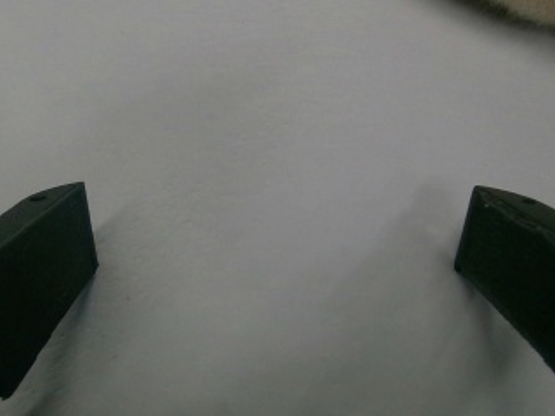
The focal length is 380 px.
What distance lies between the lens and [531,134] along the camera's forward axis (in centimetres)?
12.2

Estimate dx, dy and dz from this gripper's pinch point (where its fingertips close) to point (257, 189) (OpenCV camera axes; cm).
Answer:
(-0.3, -0.1, -0.2)

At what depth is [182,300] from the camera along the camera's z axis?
92 millimetres

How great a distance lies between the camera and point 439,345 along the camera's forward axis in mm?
93

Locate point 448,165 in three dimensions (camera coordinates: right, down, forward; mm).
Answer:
(50, -13, 115)

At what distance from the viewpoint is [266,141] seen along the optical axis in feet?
0.369

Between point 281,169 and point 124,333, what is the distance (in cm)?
6.0

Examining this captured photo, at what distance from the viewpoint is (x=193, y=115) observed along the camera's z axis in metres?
0.114

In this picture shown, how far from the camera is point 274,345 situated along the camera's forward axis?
0.293 feet

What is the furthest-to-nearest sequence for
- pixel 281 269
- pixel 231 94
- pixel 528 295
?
pixel 231 94
pixel 281 269
pixel 528 295

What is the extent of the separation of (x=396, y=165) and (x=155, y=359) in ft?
0.275

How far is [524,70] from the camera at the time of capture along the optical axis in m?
0.133

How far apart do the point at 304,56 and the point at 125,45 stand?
0.198 ft

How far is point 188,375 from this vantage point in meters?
0.085

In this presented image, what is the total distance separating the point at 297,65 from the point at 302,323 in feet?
0.271

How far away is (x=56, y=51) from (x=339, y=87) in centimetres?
9.4

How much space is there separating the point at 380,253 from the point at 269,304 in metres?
0.032

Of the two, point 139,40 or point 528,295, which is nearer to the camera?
point 528,295

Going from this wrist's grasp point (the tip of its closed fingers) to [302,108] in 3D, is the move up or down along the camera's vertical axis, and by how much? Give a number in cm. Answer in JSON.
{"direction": "up", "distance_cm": 2.7}

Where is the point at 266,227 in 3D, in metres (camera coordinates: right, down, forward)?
(-0.003, 0.005, 0.101)

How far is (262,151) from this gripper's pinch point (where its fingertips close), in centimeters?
1.3

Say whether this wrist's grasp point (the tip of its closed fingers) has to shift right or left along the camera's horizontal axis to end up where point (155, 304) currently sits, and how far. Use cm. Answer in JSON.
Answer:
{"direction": "left", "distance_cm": 2.7}

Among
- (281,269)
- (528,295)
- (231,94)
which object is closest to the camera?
(528,295)

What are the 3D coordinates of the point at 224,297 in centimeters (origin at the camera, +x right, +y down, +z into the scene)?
(-1.3, 2.2, 9.3)

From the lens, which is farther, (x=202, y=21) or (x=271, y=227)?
(x=202, y=21)

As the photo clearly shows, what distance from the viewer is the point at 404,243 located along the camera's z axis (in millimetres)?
103
